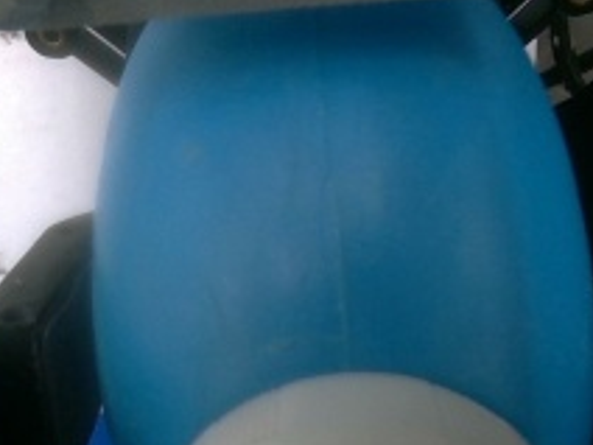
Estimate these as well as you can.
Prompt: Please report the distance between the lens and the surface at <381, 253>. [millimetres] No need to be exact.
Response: Approximately 63 mm.

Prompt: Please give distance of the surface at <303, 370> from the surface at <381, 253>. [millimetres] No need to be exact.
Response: Approximately 14 mm.

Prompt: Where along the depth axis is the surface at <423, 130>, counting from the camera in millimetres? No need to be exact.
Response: Approximately 64 mm.

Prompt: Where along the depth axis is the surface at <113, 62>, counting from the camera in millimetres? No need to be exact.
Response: Approximately 121 mm.

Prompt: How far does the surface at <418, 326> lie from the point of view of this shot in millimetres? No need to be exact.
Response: Approximately 63 mm.

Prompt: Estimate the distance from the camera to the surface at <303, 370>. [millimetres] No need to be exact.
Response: Approximately 62 mm.

